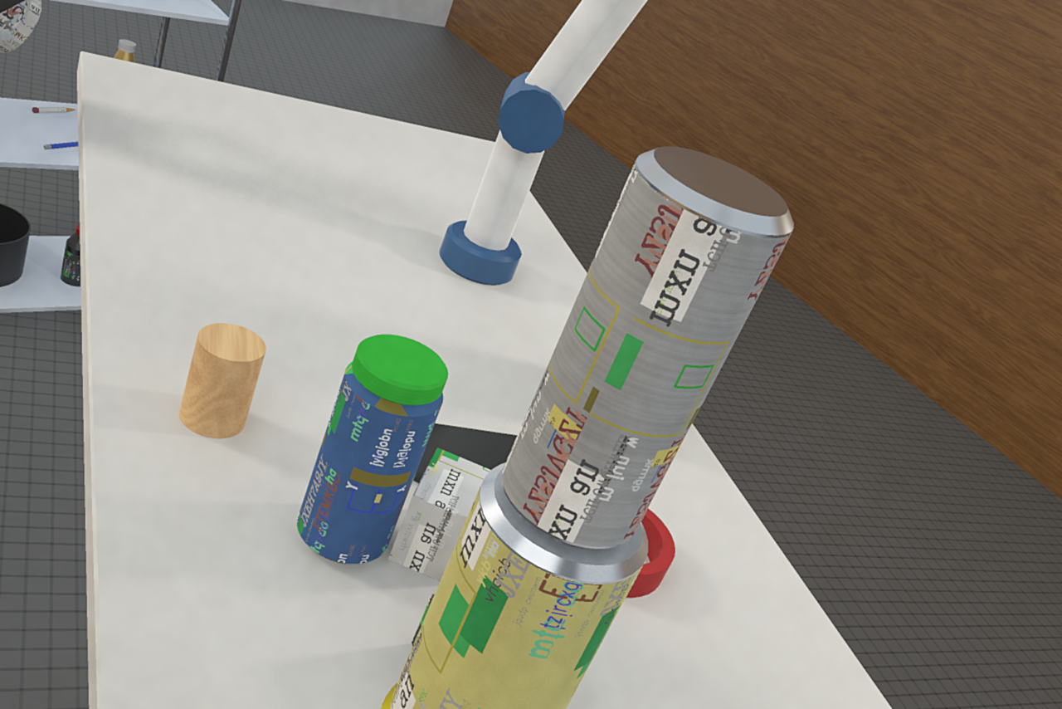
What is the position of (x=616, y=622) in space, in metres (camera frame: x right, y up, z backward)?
(0.061, -0.189, -0.776)

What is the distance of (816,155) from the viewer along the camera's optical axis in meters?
3.390

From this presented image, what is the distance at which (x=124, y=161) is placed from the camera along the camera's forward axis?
110.1 cm

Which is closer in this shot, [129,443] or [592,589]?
[592,589]

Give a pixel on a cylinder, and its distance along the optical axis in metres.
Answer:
(221,380), 0.765 metres

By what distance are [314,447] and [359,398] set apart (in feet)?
0.569

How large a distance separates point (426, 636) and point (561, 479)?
0.325 ft

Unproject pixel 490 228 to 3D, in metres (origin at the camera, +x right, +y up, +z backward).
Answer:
(-0.042, 0.130, -1.136)

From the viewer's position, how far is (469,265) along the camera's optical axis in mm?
1138

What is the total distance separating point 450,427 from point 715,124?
297.9 cm

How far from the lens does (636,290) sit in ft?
1.099

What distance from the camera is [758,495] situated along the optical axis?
2.372 m

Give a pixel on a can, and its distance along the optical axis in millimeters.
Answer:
(643, 344), 340 millimeters

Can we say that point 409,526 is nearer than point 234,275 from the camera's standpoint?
Yes

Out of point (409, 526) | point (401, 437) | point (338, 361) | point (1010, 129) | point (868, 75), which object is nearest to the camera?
point (401, 437)

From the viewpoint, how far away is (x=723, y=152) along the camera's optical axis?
3.655 meters

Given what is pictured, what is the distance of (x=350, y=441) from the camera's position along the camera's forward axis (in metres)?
0.678

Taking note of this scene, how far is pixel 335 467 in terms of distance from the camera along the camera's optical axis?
691 mm

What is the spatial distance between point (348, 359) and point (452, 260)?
0.241 m
